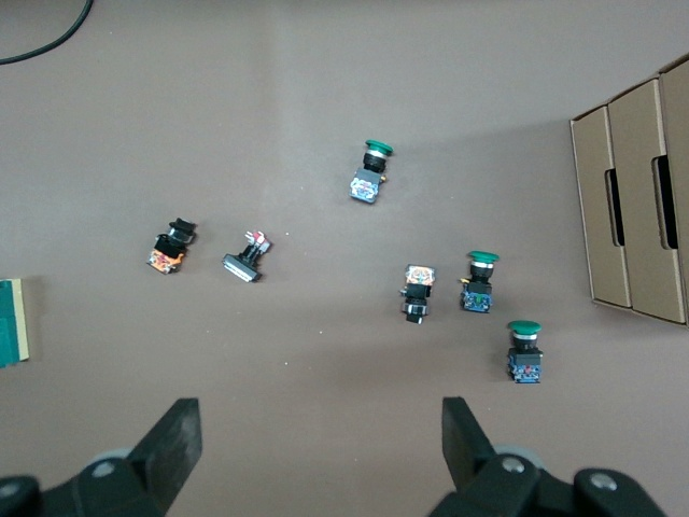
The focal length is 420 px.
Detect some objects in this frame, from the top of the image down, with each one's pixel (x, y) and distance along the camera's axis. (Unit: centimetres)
- cardboard box: [631, 149]; 43.2 cm
- teal box: [13, 336]; 59.3 cm

